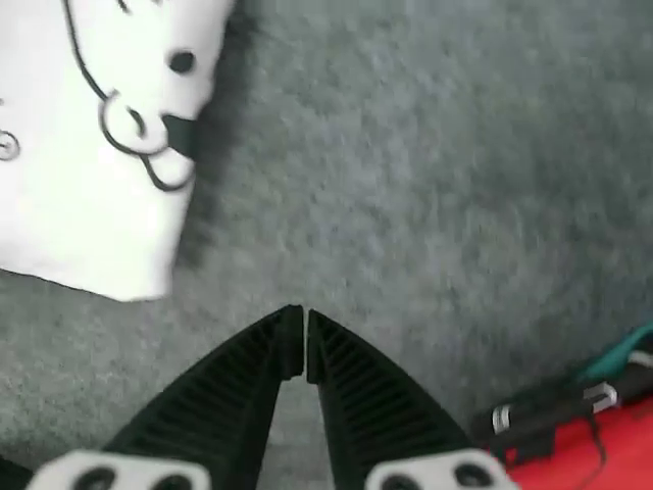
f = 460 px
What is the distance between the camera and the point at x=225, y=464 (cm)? Around 7.9 cm
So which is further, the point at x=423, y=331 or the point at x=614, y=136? The point at x=423, y=331
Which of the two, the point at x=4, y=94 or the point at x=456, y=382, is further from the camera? The point at x=456, y=382
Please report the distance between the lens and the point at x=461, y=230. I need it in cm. Around 22.6 cm
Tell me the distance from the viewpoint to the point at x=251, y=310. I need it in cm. Around 23.9 cm
